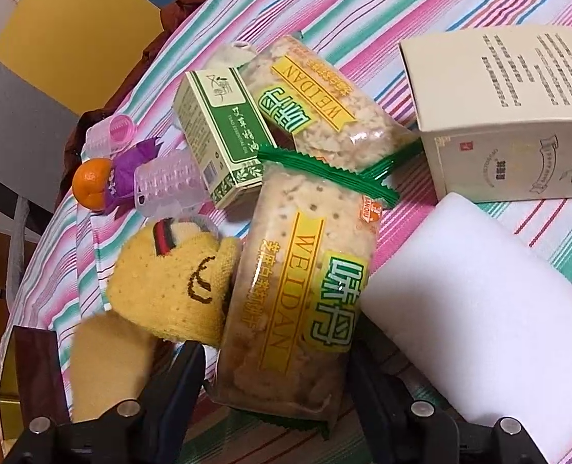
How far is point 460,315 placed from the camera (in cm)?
8.8

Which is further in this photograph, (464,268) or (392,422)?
(464,268)

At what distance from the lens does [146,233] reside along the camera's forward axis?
0.136 metres

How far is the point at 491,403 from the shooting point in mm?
71

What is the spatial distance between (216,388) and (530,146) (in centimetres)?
13.6

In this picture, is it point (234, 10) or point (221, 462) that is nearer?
point (221, 462)

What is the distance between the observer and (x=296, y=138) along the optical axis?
0.456 ft

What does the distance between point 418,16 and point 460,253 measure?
172 mm

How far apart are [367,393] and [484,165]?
8.5 centimetres

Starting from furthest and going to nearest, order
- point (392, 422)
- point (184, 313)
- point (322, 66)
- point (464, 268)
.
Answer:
point (322, 66)
point (184, 313)
point (464, 268)
point (392, 422)

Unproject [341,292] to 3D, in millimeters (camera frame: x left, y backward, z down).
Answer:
(-20, -109, 21)

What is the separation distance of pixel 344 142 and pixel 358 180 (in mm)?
23

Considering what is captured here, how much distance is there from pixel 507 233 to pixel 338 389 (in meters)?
0.083

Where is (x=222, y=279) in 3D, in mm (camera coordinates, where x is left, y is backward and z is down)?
(25, -121, 18)

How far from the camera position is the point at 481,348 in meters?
0.080

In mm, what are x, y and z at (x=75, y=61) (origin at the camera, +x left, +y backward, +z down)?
(548, -612, -478)

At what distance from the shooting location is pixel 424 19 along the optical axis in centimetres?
16.0

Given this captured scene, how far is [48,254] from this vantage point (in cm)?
35.3

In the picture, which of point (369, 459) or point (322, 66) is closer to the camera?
point (369, 459)

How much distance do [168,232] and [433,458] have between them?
12.8 centimetres

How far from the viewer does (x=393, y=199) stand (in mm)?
127

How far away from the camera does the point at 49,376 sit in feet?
0.743

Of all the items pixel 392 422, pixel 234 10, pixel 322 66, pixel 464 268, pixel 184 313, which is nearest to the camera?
pixel 392 422
